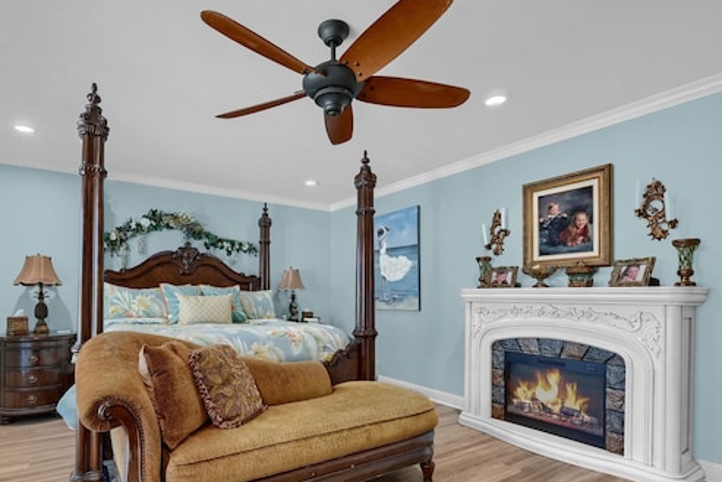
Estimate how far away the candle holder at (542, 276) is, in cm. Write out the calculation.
Opposite edges: (522, 269), (557, 269)
Actual size: about 29.7 cm
Size in the image = 557 - 522 = 35 px
Focal length: about 400 px
Depth = focal length * actual size / size in the image = 400 * 29.7 / 35 = 339.4 cm
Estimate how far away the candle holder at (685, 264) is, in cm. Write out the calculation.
Opposite edges: (685, 238), (688, 286)
Actual size: about 31.5 cm
Size in the image = sqrt((688 - 685)^2 + (286 - 238)^2) = 48 px
Depth = focal length * actual size / size in the image = 400 * 31.5 / 48 = 262.5 cm
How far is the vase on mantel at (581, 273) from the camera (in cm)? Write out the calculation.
Opposite edges: (565, 269), (597, 269)
Actual size: about 25.9 cm
Size in the image = 597 - 565 = 32 px
Depth = focal length * actual size / size in the image = 400 * 25.9 / 32 = 323.8 cm
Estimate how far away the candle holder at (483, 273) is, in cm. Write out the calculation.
Opposite edges: (483, 255), (485, 288)
Actual size: about 31.1 cm
Size in the image = sqrt((485 - 483)^2 + (288 - 255)^2) = 33 px
Depth = focal length * actual size / size in the image = 400 * 31.1 / 33 = 377.0 cm
